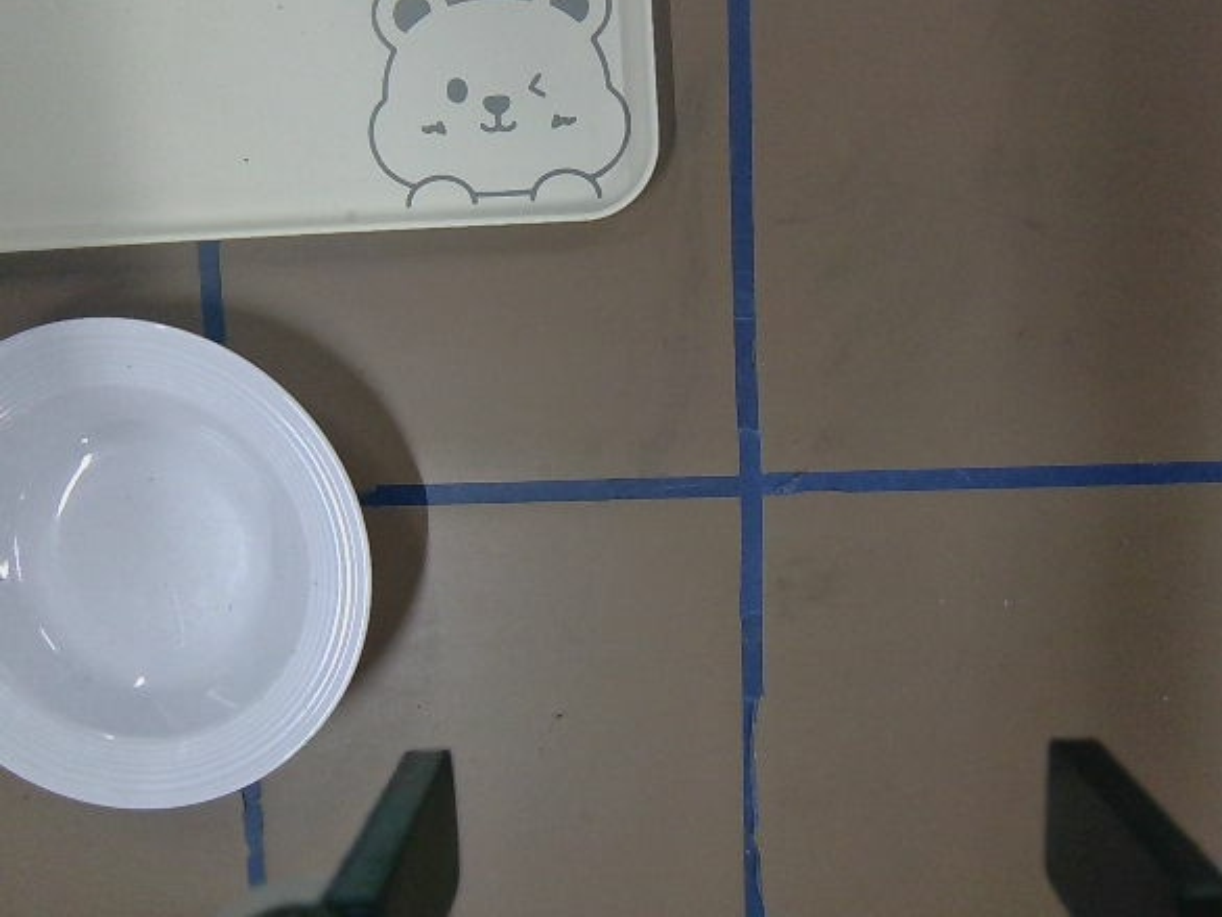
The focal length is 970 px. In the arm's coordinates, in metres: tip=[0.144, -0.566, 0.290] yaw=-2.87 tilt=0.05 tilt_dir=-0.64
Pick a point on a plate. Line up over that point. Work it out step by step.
Plate: pixel (189, 562)
Where the gripper would land: (720, 506)
Error right in the image: about -0.248 m
Error up in the image: about -0.021 m
Image right, in the arm's axes = (cos(yaw), sin(yaw)) = (cos(-2.87), sin(-2.87)) = (-0.963, -0.268)
Image up, in the arm's axes = (-sin(yaw), cos(yaw)) = (0.268, -0.963)
Move = error right * image right + error up * image up = -0.248 * (-0.963, -0.268) + (-0.021) * (0.268, -0.963) = (0.233, 0.087) m
Goal = tip + move = (0.144, -0.566) + (0.233, 0.087) = (0.377, -0.479) m
Length of the move = sqrt(0.233^2 + 0.087^2) = 0.249 m
Lined up already (within 0.02 m)? 0.249 >= 0.02, so no
